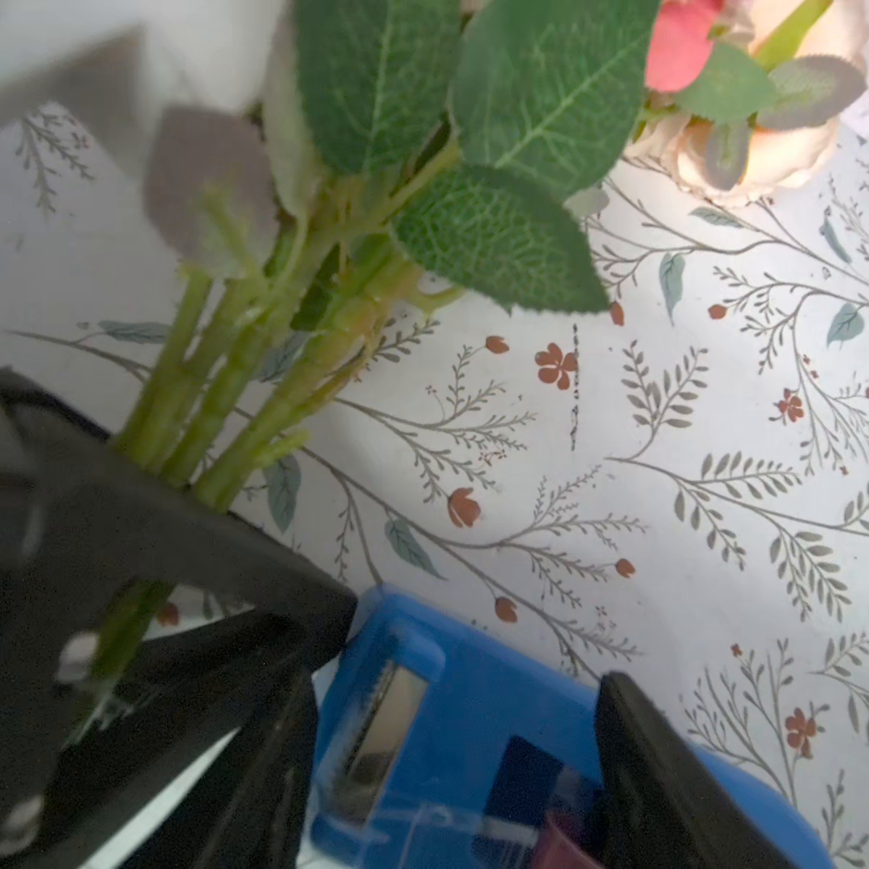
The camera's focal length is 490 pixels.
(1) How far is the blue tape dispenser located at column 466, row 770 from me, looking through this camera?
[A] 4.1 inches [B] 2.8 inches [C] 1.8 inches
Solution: [A] 4.1 inches
